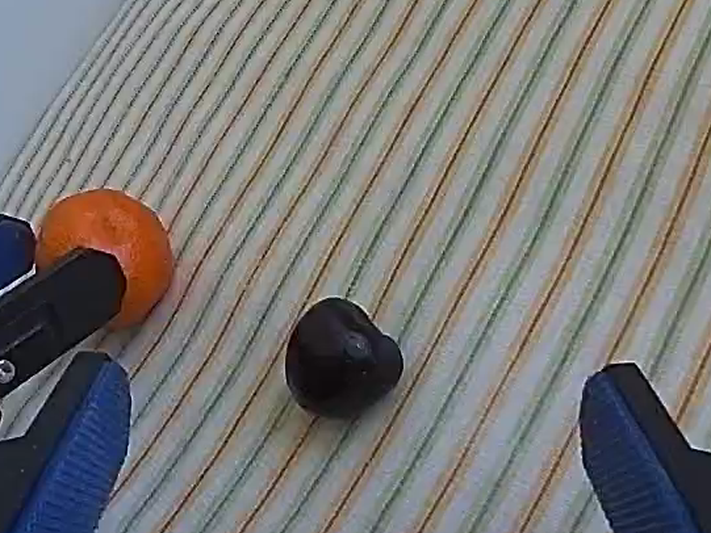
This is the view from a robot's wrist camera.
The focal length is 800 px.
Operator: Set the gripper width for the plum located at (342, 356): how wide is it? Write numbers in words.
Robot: Two centimetres.
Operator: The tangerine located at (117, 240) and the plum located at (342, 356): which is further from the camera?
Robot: The tangerine.
